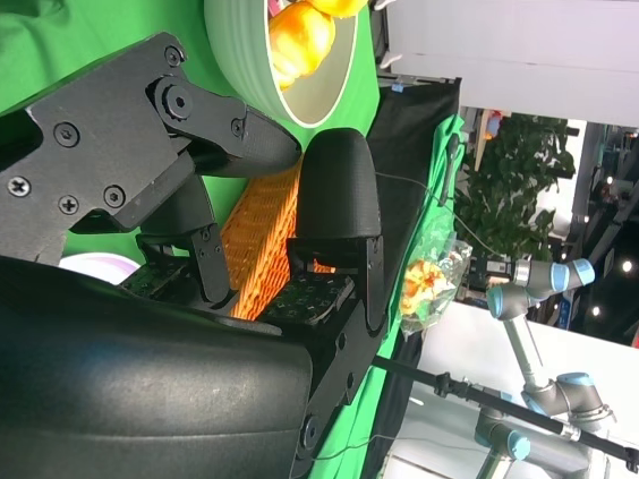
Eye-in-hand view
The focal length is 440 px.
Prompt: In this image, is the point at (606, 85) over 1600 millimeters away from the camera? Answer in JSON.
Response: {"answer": true}

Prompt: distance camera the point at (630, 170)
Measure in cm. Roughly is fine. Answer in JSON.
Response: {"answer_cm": 536}

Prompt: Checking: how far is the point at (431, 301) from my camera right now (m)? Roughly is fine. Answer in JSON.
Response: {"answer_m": 1.08}

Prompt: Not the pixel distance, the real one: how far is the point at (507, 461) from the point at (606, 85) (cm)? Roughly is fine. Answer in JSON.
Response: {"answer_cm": 198}

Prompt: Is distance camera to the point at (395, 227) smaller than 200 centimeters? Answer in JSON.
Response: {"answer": true}

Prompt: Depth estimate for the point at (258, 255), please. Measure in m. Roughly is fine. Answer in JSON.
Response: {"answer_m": 0.42}

